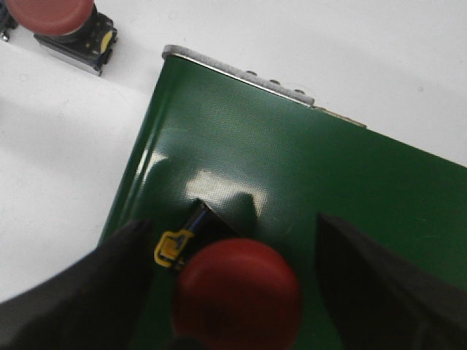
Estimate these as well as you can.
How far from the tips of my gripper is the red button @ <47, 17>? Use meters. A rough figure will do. 0.14 meters
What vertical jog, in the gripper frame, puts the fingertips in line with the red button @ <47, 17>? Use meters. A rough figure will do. up by 0.07 meters
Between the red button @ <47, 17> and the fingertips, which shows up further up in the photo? the red button @ <47, 17>
